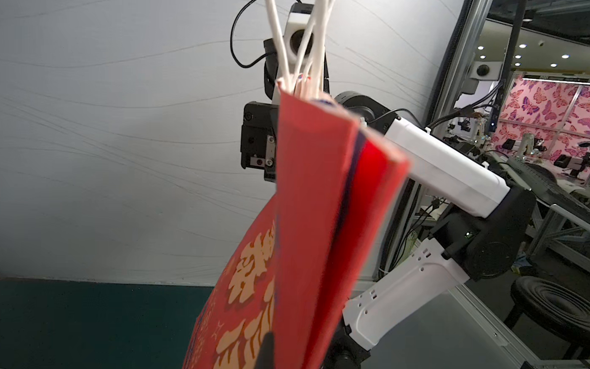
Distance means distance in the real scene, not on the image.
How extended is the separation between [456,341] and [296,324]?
2.672 feet

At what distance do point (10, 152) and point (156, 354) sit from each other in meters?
0.492

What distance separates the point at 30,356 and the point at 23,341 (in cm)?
3.7

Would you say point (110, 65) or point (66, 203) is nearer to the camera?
point (110, 65)

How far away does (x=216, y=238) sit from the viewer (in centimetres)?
71.5

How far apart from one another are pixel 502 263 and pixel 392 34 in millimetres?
472

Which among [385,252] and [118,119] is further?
[385,252]

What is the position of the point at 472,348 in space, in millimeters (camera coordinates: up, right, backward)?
(-368, 422, -697)

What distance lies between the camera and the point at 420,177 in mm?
397

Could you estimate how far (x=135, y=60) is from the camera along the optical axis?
1.803ft

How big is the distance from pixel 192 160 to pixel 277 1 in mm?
357

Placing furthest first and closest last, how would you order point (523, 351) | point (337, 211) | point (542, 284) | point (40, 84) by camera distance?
1. point (542, 284)
2. point (523, 351)
3. point (40, 84)
4. point (337, 211)

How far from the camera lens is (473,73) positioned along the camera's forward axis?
0.668m

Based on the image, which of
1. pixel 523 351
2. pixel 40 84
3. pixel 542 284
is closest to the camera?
pixel 40 84

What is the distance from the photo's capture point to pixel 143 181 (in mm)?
629

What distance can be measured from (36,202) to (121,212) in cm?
17.4

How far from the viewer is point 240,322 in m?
0.124

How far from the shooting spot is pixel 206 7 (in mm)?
543

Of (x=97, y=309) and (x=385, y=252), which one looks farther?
(x=385, y=252)

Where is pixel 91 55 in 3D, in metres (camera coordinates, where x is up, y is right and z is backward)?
(0.236, -0.398, -0.533)

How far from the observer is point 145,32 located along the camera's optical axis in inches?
21.15

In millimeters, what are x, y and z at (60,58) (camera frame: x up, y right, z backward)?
(228, -455, -524)

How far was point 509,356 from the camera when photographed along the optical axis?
2.298 feet
